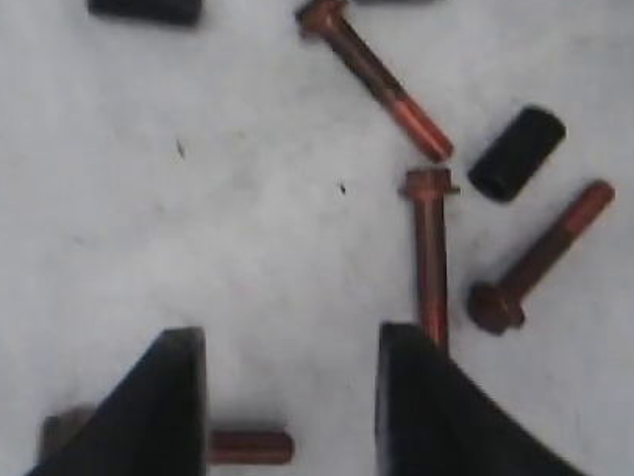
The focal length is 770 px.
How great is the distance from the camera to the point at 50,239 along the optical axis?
0.225m

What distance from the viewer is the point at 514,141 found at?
10.37 inches

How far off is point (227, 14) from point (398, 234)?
9.3cm

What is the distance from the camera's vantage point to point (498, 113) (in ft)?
0.904

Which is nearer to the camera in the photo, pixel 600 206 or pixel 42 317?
pixel 42 317

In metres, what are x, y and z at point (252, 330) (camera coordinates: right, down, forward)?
(-0.020, 0.029, 0.243)

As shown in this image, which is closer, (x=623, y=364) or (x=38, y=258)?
(x=38, y=258)

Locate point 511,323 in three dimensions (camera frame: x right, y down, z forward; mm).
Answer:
(64, 28, 261)

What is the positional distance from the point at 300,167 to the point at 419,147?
43 millimetres

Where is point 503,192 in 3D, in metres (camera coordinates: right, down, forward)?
(0.063, -0.016, 0.265)

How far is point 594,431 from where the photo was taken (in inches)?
11.08

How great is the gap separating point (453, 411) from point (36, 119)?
0.175 meters

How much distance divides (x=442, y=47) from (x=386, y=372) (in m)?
0.184

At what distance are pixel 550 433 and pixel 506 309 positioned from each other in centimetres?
5.1

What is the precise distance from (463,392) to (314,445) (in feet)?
0.529

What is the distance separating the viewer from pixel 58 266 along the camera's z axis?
0.738 feet

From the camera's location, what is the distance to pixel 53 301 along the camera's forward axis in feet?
0.736

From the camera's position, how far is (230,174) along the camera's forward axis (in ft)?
0.796

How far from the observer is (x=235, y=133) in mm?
244

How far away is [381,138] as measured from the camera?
0.260 meters
